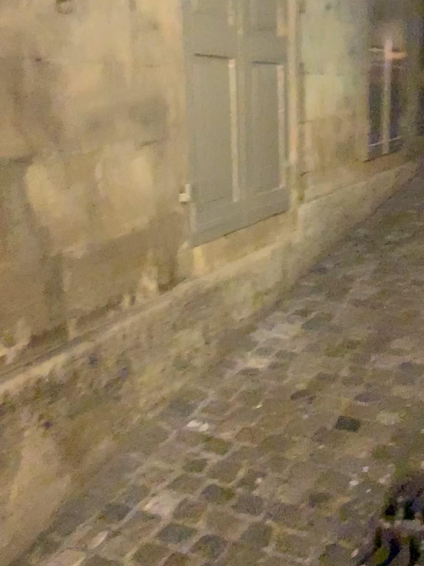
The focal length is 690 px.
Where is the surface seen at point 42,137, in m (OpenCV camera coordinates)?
(-0.50, -0.42, 2.01)

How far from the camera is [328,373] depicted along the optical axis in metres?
2.95

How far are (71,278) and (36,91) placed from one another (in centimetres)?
59

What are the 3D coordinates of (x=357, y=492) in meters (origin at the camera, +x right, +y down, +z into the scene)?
(0.46, 0.66, 2.26)

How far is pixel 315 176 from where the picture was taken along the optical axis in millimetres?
4206

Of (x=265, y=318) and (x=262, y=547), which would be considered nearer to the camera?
(x=262, y=547)

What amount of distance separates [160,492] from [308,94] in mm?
2561

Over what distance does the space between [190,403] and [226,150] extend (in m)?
1.12

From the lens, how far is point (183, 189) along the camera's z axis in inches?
109

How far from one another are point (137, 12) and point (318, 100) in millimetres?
2003

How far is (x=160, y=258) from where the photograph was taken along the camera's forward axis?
8.74 ft

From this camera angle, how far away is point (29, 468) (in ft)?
6.81

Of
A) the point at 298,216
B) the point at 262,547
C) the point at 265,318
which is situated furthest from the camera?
the point at 298,216

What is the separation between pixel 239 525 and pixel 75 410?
24.3 inches

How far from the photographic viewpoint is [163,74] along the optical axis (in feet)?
8.39

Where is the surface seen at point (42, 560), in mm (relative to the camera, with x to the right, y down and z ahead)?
(-475, 777, 2026)

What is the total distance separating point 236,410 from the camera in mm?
2705

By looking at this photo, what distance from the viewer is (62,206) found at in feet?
6.97

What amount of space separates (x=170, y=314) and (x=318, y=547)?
3.51ft

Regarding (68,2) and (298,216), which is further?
(298,216)

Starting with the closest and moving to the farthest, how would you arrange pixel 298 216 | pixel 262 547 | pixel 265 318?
pixel 262 547 < pixel 265 318 < pixel 298 216

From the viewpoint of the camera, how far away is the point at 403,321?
11.2 feet
